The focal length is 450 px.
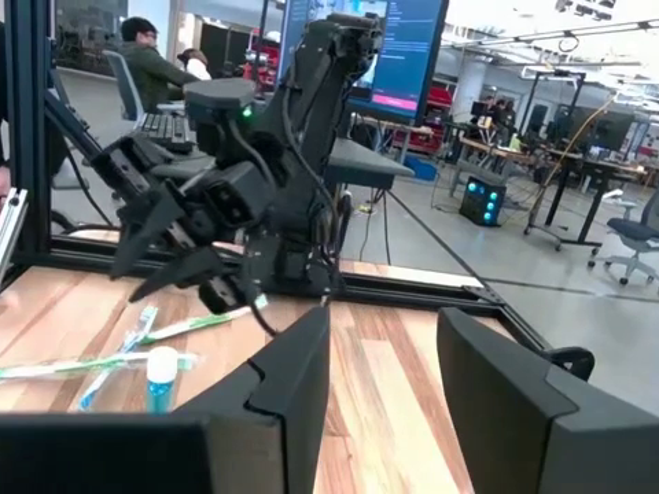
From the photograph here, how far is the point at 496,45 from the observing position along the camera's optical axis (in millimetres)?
5041

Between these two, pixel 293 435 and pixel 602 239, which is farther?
pixel 602 239

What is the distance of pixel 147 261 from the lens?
667 mm

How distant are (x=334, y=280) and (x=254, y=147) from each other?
311 millimetres

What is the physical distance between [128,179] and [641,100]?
19.752 ft

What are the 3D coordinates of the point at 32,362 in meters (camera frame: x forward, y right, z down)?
(0.457, -0.302, 0.118)

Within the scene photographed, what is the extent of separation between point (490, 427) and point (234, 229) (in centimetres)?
36.0

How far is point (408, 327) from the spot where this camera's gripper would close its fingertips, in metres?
0.599

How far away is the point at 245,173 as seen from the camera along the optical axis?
387mm

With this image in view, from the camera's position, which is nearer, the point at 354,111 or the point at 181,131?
the point at 354,111

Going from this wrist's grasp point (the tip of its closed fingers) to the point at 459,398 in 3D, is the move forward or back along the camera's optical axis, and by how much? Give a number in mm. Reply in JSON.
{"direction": "back", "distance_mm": 20}

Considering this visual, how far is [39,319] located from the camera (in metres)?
0.525

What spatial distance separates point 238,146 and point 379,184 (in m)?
0.837

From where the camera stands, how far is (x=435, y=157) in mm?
5598

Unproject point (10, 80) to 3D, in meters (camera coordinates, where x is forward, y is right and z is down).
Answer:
(0.547, -0.386, -0.202)

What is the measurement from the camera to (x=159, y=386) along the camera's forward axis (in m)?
0.363

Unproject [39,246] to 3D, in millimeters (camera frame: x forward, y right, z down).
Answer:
(628, -404, -1)

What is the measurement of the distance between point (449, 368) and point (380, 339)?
557 millimetres

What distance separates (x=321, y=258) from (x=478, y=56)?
17.231 feet

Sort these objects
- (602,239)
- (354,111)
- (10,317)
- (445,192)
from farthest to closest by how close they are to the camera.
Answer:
1. (445,192)
2. (602,239)
3. (354,111)
4. (10,317)

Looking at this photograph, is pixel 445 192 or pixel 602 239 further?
pixel 445 192

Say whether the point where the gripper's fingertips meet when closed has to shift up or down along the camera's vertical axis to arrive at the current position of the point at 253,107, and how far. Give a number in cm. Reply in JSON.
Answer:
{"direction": "up", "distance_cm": 15.1}

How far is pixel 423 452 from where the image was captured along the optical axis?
44.6 cm

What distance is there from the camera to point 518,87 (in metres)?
5.150

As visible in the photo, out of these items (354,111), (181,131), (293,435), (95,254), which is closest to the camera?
(293,435)

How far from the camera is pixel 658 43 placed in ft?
15.226

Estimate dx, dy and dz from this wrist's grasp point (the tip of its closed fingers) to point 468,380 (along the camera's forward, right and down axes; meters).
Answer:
(-0.026, 0.012, 0.006)
